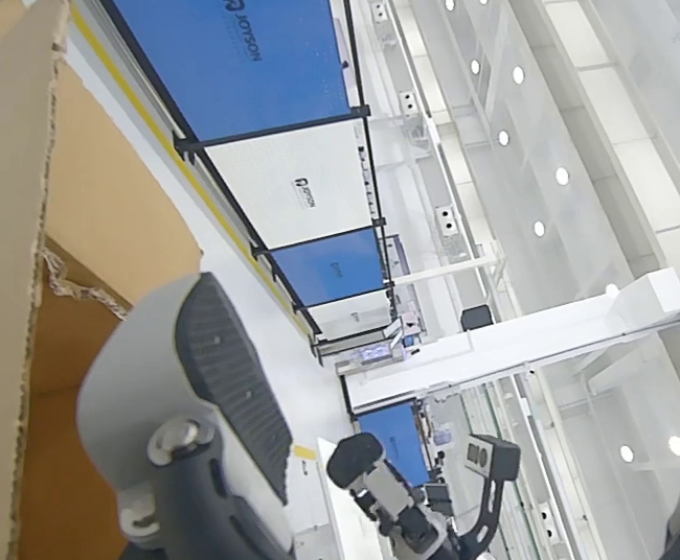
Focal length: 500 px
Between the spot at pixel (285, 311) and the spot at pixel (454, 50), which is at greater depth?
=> the spot at pixel (454, 50)
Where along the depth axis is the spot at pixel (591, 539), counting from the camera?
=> 8.5 m
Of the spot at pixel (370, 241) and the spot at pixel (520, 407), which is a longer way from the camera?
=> the spot at pixel (520, 407)
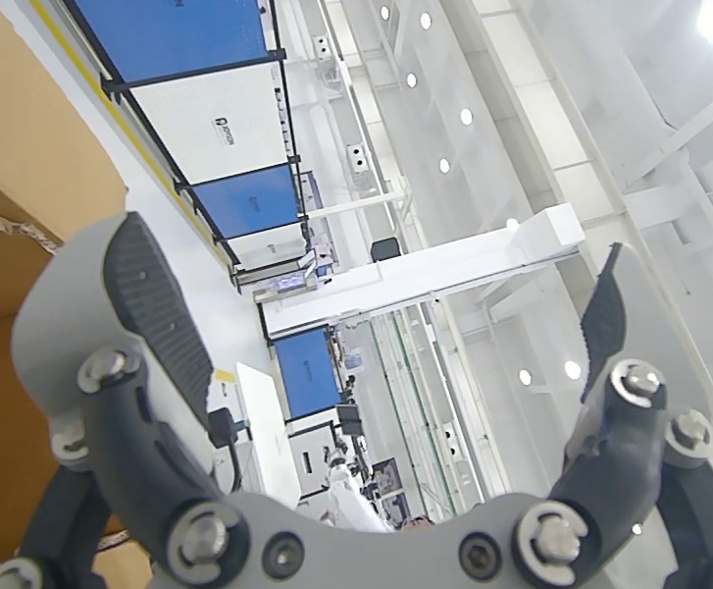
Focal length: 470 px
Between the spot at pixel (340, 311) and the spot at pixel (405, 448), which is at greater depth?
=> the spot at pixel (405, 448)
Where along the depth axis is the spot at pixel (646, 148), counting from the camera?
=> 8.0 m
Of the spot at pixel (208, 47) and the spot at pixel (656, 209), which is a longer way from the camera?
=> the spot at pixel (656, 209)
